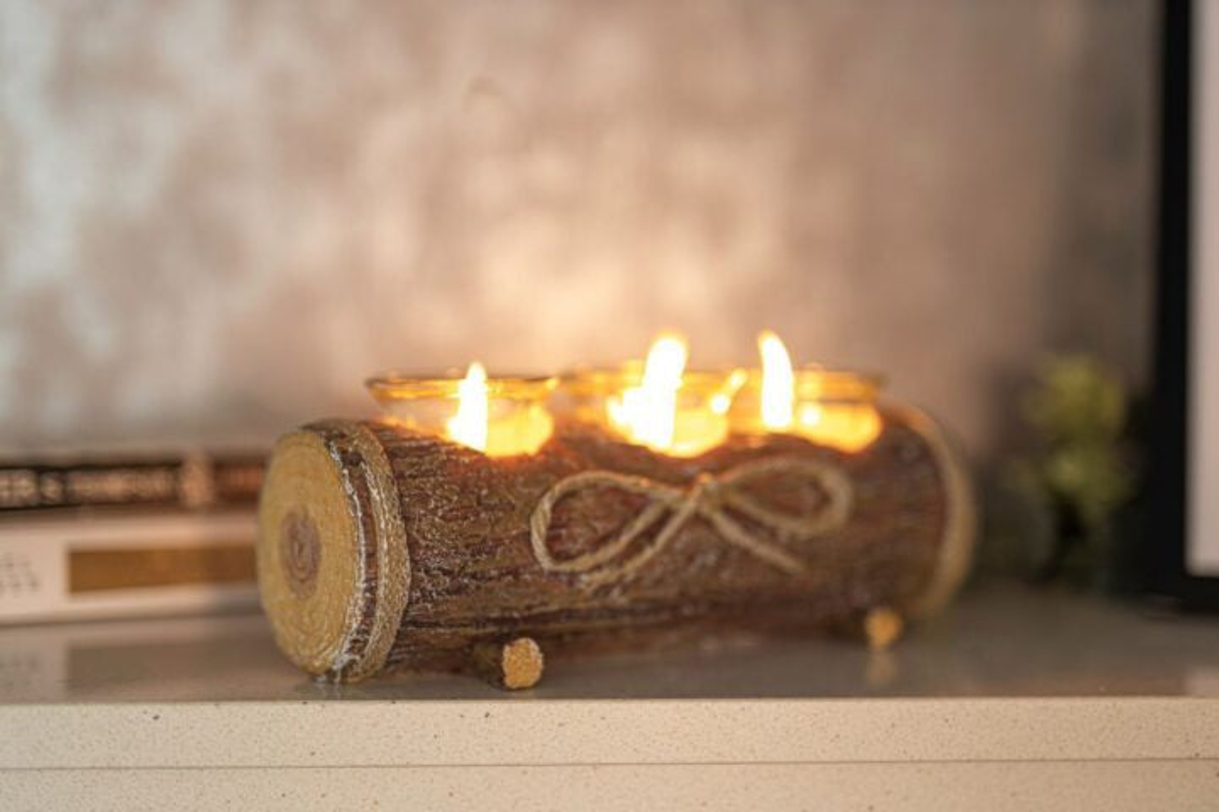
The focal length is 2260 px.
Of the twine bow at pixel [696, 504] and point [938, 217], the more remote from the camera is point [938, 217].
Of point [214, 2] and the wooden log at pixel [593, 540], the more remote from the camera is point [214, 2].
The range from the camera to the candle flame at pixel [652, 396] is 68.0 cm.
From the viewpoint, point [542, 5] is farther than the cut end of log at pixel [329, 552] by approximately 16.8 cm.
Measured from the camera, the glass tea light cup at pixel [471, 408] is 64.7 cm away.
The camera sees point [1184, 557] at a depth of 73.1 cm.
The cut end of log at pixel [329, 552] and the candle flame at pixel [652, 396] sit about 11.6 cm from each other.
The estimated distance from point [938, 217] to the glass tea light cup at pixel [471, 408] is 25.4 cm.
